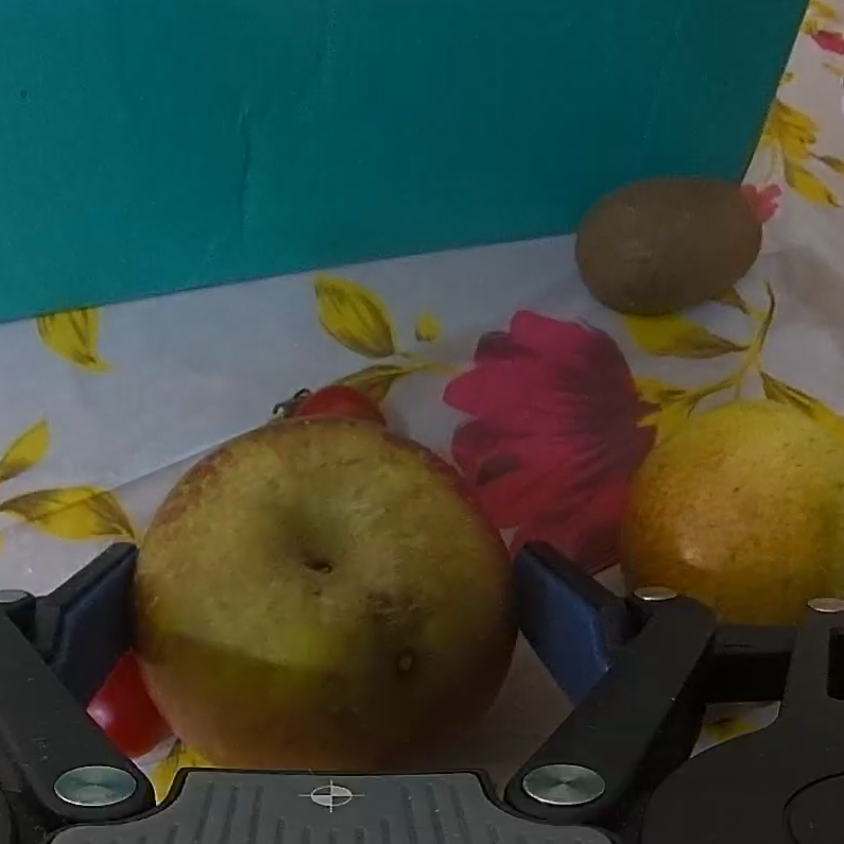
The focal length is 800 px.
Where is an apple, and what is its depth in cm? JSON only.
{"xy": [323, 599], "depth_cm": 11.7}
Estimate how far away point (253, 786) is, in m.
0.061
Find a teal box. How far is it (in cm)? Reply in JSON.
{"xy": [145, 42], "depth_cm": 16.6}
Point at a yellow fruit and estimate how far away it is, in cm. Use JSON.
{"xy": [747, 507], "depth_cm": 14.0}
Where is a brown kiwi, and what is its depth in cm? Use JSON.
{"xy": [665, 244], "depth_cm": 21.2}
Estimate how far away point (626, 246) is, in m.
0.215
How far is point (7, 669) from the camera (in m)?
0.078
